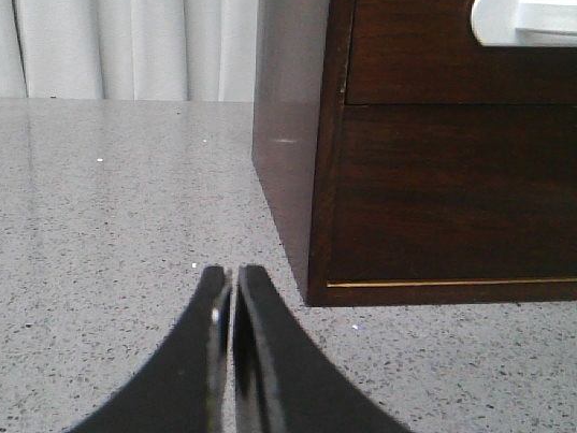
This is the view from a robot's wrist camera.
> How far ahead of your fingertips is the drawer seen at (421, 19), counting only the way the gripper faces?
About 0.16 metres
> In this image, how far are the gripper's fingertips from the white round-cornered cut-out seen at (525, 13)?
About 0.21 metres
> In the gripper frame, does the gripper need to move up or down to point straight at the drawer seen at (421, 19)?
Up
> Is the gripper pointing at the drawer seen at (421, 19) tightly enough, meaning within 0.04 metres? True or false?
False
